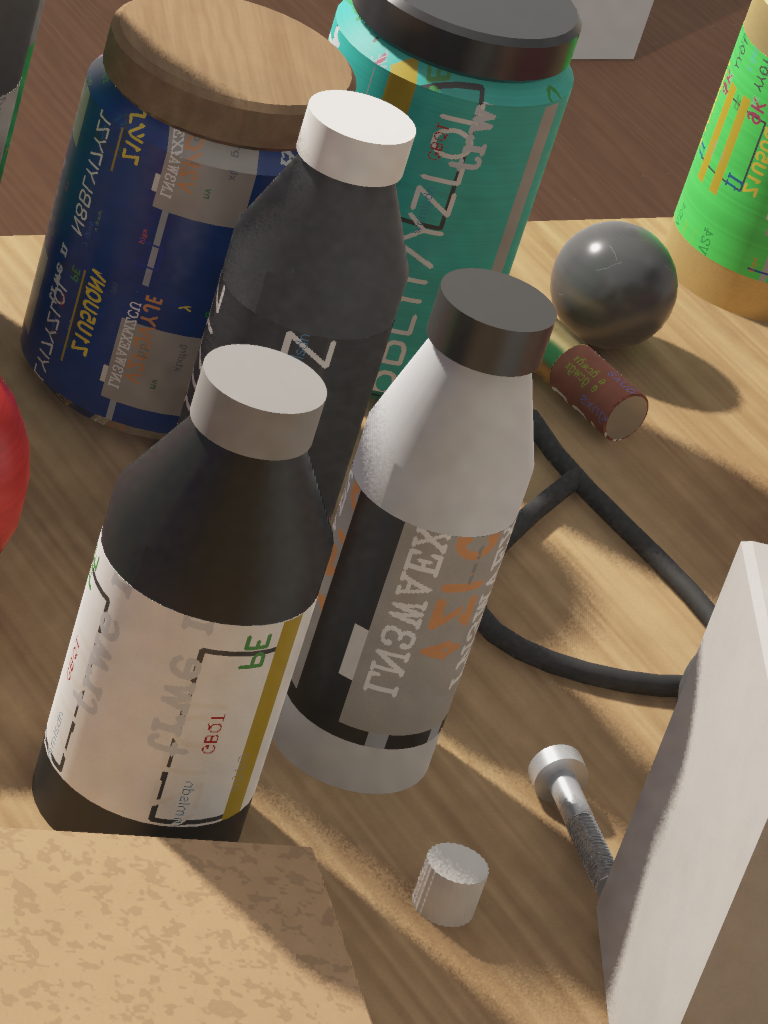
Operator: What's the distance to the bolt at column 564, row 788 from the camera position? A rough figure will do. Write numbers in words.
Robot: thirty-five inches
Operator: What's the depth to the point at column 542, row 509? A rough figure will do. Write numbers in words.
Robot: forty inches
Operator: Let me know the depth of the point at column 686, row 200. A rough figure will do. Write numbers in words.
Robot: forty-seven inches
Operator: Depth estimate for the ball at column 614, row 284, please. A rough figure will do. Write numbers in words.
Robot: forty-four inches
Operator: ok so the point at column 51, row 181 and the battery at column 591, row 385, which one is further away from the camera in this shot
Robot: the point at column 51, row 181
